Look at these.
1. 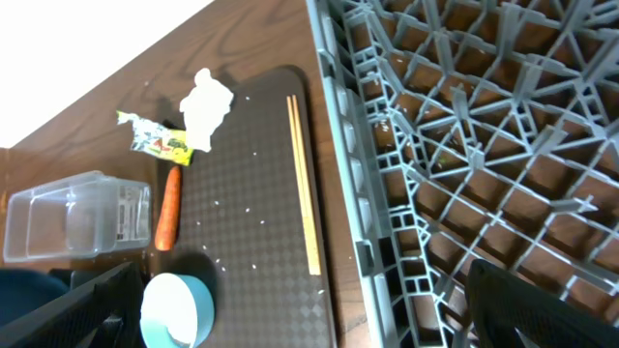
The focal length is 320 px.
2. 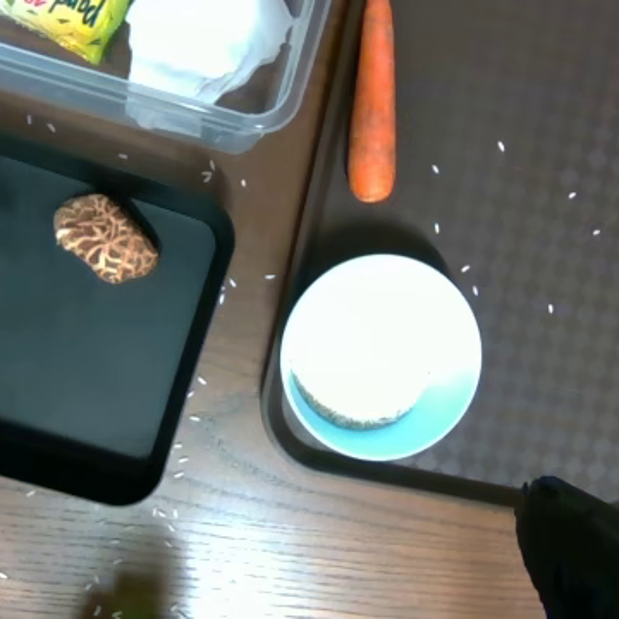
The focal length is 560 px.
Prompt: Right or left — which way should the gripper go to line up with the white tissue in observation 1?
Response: left

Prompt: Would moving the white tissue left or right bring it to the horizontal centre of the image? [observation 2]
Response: right

